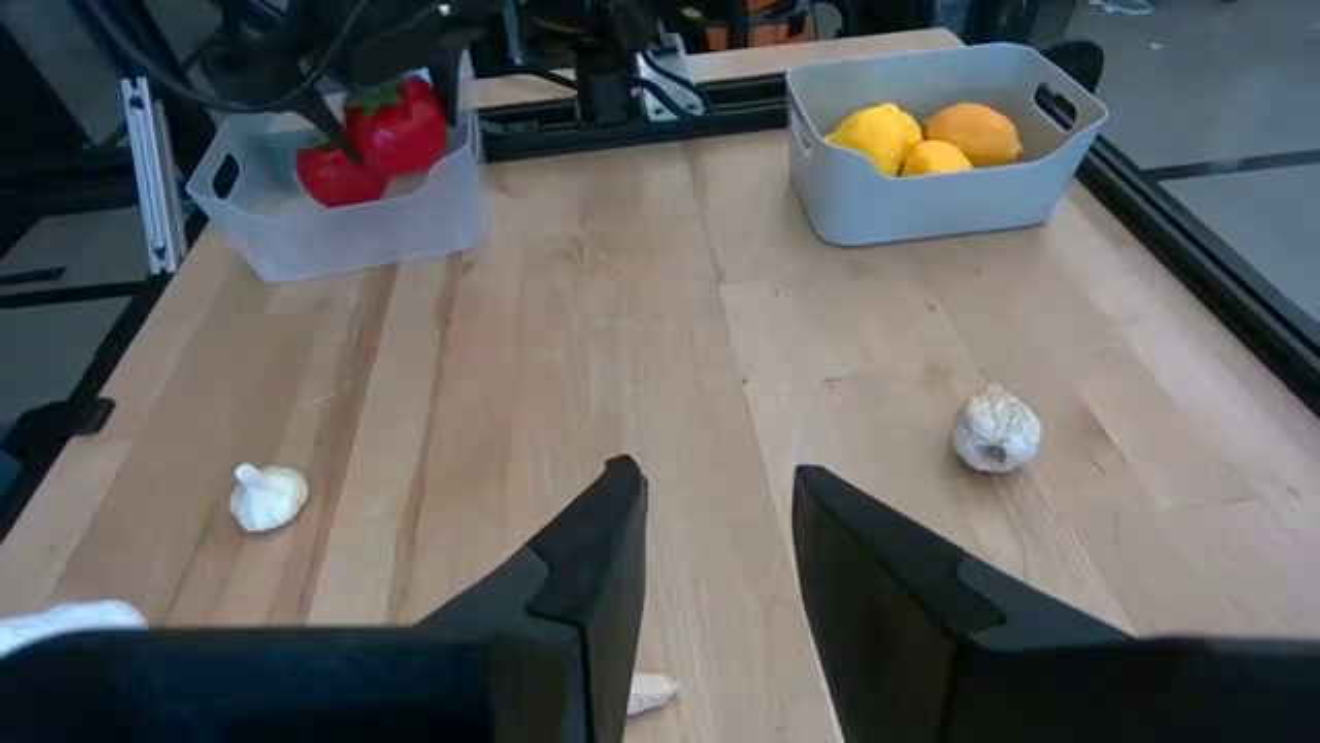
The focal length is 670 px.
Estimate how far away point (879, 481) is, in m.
0.35
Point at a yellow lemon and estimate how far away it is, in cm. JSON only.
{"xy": [970, 124], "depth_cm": 50.0}
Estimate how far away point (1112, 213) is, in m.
0.49
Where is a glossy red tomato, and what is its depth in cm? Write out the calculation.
Pixel: (392, 112)
Edges: (355, 142), (442, 116)
Apparent span = √((442 - 355)² + (142 - 116)²) = 91 px
Physical span ≈ 6.1 cm
Distance = focal length · physical span / apparent span = 670 · 6.1 / 91 = 44.9 cm
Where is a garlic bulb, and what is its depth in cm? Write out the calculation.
Pixel: (997, 424)
Edges: (965, 404), (1024, 462)
Apparent span = √((1024 - 965)² + (462 - 404)²) = 83 px
Physical span ≈ 3.9 cm
Distance = focal length · physical span / apparent span = 670 · 3.9 / 83 = 31.5 cm
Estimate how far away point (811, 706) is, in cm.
27.9
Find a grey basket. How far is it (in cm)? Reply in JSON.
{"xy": [869, 209], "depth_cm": 45.8}
